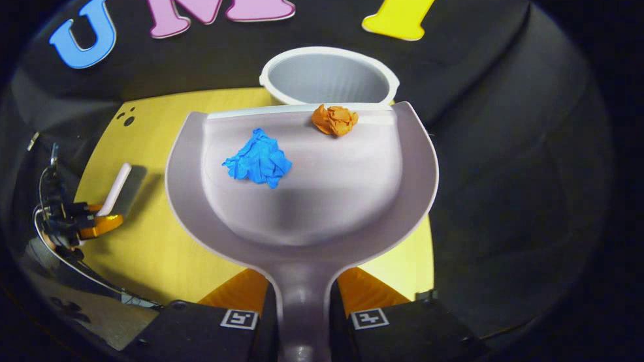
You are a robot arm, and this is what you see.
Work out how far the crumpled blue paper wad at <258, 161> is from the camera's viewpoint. 16.8 cm.
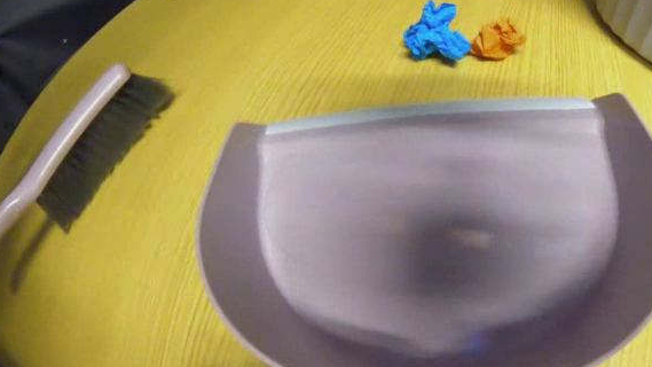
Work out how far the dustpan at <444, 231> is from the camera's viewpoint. 15.3 cm.
